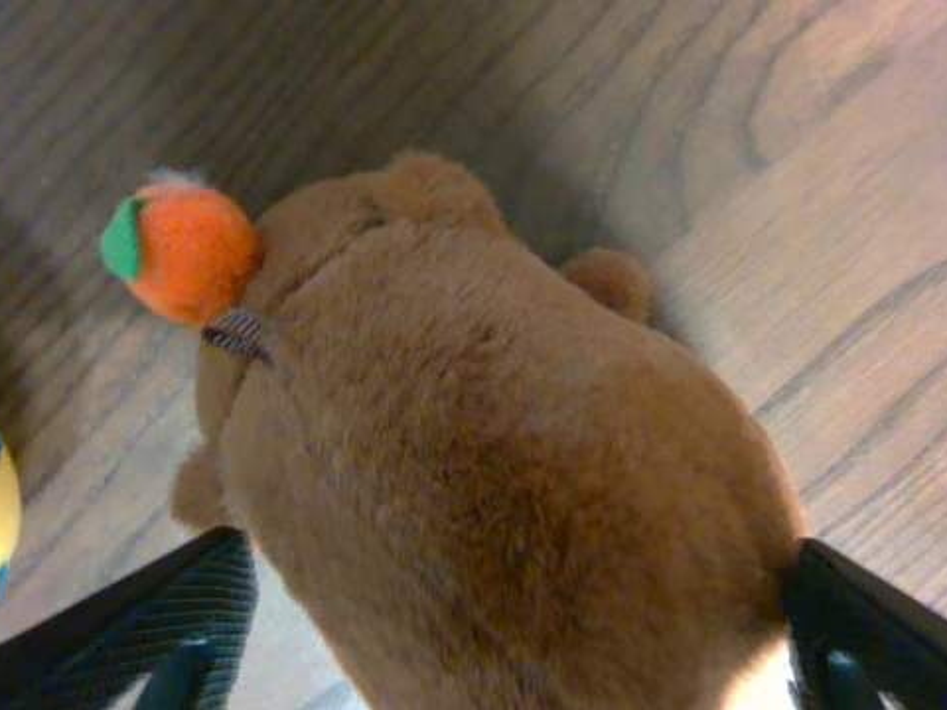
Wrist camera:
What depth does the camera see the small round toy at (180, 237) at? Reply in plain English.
The distance between the lens and the small round toy at (180, 237) is 9.3 cm.
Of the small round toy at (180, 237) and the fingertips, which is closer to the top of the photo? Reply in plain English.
The small round toy at (180, 237) is closer to the top edge than the fingertips.
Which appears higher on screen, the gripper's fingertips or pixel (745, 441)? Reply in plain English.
In the picture, pixel (745, 441) appears higher than the gripper's fingertips.
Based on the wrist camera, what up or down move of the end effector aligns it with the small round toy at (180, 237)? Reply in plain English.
The TCP, moving up or down in the tool frame to center on the small round toy at (180, 237), needs to go 4.8 cm up.
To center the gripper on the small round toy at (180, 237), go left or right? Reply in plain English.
To grasp the small round toy at (180, 237), the jaws have to slide left.
